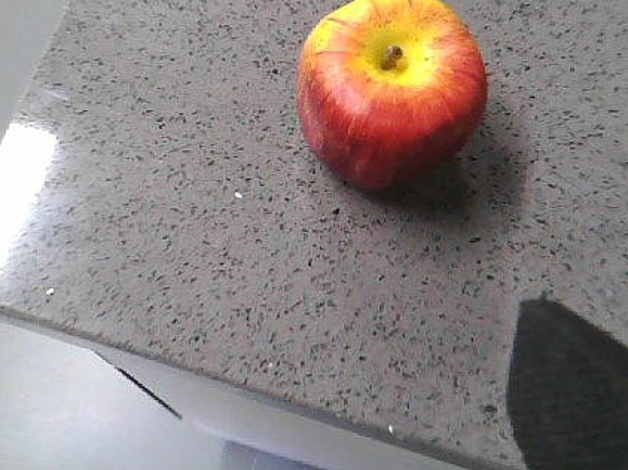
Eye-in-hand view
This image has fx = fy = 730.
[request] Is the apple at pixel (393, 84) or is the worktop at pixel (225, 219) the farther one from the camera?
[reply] My answer is the worktop.
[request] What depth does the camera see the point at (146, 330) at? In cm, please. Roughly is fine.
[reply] I'd say 28 centimetres.
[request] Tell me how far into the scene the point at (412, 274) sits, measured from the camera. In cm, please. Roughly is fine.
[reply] Approximately 30 centimetres.
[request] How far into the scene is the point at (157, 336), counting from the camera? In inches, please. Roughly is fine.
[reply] 11 inches from the camera.
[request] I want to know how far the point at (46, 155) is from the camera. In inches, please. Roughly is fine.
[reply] 12 inches, roughly.
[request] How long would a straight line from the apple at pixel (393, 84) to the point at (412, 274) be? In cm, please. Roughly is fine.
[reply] Somewhere around 8 centimetres.
